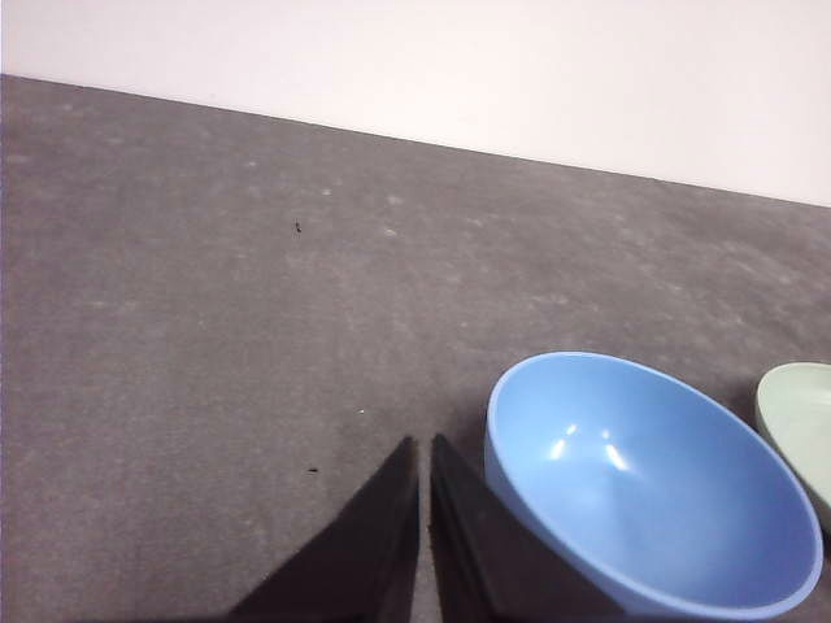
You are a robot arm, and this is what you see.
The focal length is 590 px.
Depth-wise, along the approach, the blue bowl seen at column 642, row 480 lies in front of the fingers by 145 millimetres.
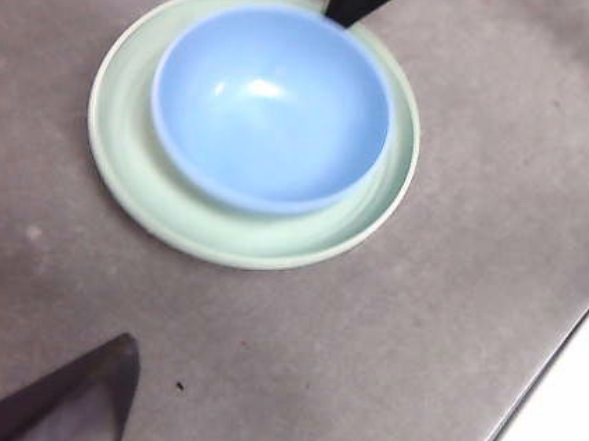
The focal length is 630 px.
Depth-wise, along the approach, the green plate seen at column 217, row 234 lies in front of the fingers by 264 millimetres.
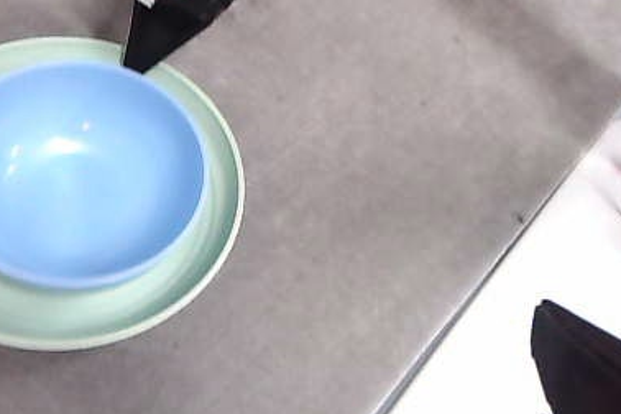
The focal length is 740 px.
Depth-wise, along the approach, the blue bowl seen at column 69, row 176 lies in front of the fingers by 291 millimetres.
